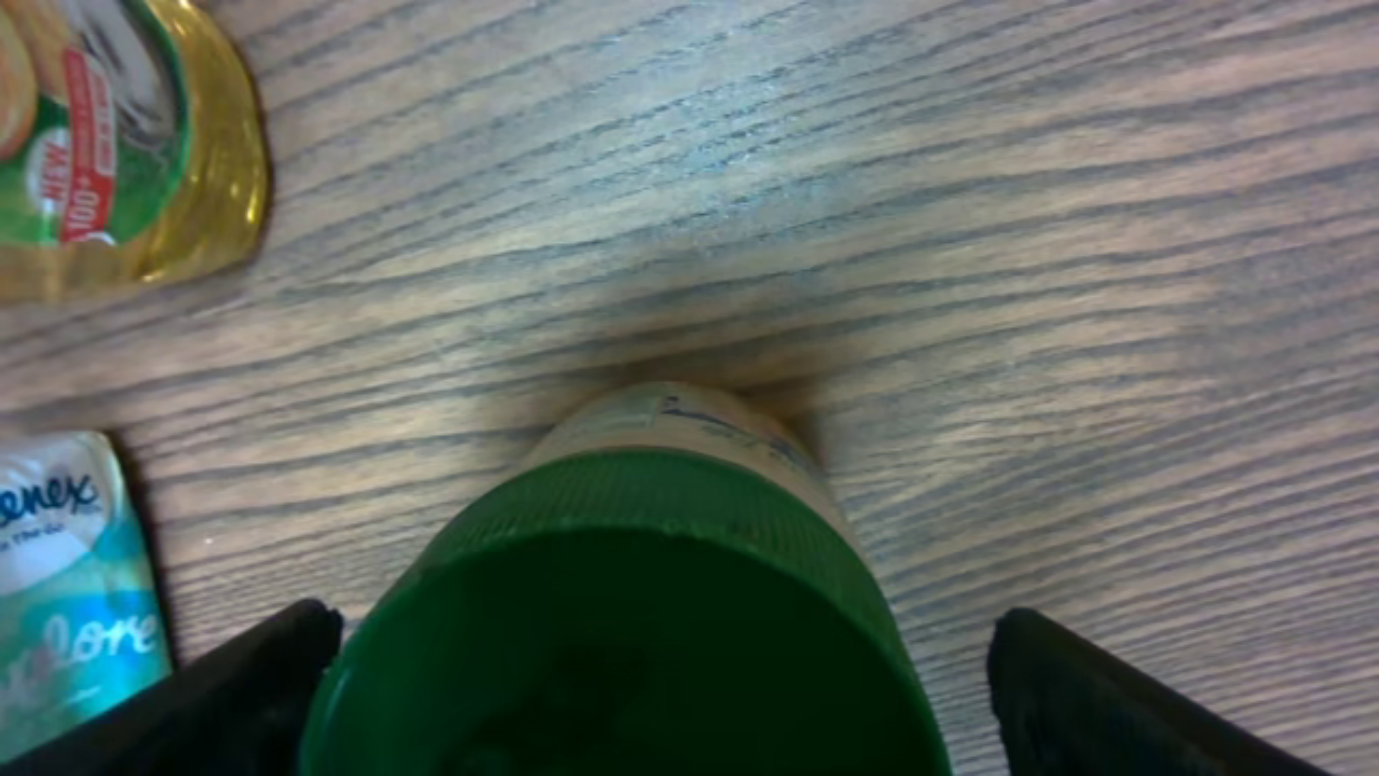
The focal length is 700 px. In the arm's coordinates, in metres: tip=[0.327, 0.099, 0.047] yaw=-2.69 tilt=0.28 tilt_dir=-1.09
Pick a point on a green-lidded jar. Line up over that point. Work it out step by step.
Green-lidded jar: pixel (634, 626)
Going straight down, the gripper lands at: (681, 641)
Offset right in the image ≈ -0.004 m
Offset up in the image ≈ 0.016 m
Image right, in the arm's axes = (cos(yaw), sin(yaw)) = (cos(-2.69), sin(-2.69)) = (-0.900, -0.436)
Image up, in the arm's axes = (-sin(yaw), cos(yaw)) = (0.436, -0.900)
Move = offset right × image right + offset up × image up = -0.004 × (-0.900, -0.436) + 0.016 × (0.436, -0.900) = (0.011, -0.013) m
Target = tip + move = (0.327, 0.099) + (0.011, -0.013) = (0.338, 0.086) m
Length of the move = √(0.011² + (-0.013)²) = 0.017 m
Lined up before moving (within 0.02 m)? 0.017 < 0.02, so yes
